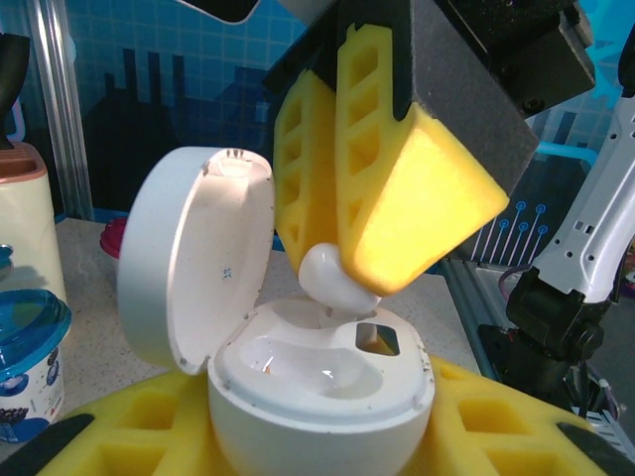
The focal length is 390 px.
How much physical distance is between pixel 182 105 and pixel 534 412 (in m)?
0.725

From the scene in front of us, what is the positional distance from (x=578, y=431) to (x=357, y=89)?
80 mm

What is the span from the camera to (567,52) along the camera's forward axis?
0.105 meters

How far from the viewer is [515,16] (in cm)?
10.4

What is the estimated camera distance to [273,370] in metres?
0.064

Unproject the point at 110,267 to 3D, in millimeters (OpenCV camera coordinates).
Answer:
(-317, 46, 589)

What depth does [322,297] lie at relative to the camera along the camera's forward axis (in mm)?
84

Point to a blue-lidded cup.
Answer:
(25, 347)

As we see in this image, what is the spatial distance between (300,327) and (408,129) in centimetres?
4.5

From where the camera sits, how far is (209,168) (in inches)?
2.38

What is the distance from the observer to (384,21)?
0.291ft

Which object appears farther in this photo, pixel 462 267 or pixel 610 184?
pixel 462 267

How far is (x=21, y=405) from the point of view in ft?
1.024

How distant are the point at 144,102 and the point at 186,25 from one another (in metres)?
0.154

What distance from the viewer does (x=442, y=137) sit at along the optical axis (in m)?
0.077

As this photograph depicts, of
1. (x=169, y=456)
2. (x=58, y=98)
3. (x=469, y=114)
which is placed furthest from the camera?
(x=58, y=98)

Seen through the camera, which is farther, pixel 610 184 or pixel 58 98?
pixel 58 98

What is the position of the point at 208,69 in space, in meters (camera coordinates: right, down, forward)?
(-0.184, -0.284, 0.651)

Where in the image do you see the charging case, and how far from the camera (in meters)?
[317, 381], 0.065 meters
